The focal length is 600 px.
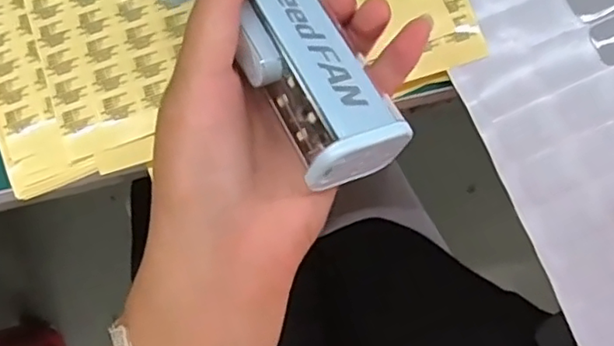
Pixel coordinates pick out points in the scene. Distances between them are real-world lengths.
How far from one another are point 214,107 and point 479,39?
0.187 m

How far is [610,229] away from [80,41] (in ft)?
0.980

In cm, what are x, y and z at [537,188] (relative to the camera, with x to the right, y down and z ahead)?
(12.1, 0.7, 32.4)

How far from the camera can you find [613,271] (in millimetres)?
328

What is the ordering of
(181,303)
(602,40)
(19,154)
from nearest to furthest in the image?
1. (181,303)
2. (19,154)
3. (602,40)

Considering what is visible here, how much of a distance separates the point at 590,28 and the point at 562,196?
0.314 feet

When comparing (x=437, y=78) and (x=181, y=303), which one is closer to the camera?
(x=181, y=303)

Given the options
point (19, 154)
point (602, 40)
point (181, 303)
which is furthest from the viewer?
point (602, 40)

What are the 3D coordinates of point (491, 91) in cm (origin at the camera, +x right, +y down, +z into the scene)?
(9.9, -4.5, 32.7)

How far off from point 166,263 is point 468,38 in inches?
8.50

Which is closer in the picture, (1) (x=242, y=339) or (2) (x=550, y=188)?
(1) (x=242, y=339)

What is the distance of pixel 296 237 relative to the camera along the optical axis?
0.212m

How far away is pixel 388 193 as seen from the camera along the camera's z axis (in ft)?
1.764

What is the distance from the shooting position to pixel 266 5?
0.221 m

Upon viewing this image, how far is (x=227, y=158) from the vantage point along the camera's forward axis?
20.1cm

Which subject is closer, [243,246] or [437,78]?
[243,246]

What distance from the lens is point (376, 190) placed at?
52.7 cm

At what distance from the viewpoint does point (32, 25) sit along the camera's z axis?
313mm

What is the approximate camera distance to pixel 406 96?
0.338 metres

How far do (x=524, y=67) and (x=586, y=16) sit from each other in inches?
1.92

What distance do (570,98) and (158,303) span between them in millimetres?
245

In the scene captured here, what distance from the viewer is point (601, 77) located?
13.05 inches

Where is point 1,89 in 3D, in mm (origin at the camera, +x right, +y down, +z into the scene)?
(-162, -44, 307)
